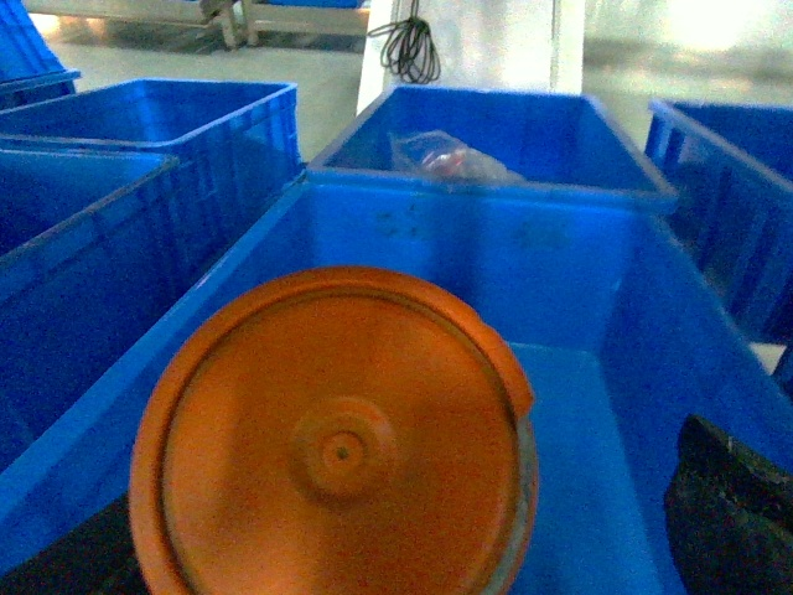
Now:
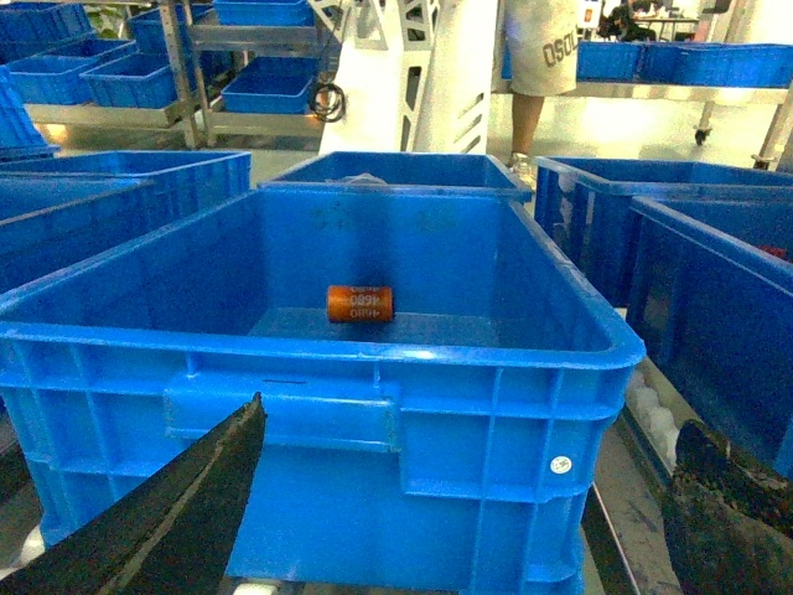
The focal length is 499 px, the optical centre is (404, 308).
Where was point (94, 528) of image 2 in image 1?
on the gripper
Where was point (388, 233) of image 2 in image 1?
[476, 247]
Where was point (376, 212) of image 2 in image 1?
[462, 220]
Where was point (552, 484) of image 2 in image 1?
out of view
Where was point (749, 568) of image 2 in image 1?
on the gripper
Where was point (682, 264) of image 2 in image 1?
out of view
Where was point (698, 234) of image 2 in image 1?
out of view
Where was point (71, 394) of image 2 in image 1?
out of view
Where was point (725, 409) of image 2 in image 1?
out of view
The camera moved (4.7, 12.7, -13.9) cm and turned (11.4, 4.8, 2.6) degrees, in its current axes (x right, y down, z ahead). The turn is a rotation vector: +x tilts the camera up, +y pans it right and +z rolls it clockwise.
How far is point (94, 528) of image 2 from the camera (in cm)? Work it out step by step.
In image 1: it moves with the camera, so can't triangulate
Depth by eye ≈ 6.8 cm
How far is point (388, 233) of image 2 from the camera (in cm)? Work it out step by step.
In image 1: (476, 247)
Lens distortion: small
Without the rotation = (476, 247) rotated by (-11.4, -4.8, -2.6) degrees = (433, 345)
Parallax in y = 345 - 233 = 112 px
Pixels from centre = 345 - 308 = 37 px
Depth = (focal length * move down - pixels from centre * move ahead) / parallax = (499 * 12.7 - 37 * (-13.9)) / 112 = (6337.3 - (-514.3)) / 112 = 6851.6 / 112 = 61.2 cm
